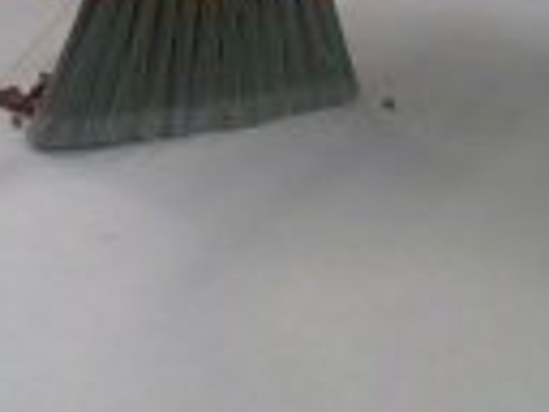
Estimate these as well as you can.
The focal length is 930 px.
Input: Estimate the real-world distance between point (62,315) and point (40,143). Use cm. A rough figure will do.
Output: 9 cm.
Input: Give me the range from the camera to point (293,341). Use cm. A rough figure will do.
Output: 28 cm.
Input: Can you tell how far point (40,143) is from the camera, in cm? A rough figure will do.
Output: 33 cm.
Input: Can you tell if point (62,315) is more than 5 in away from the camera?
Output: Yes.
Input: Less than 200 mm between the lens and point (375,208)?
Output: No.
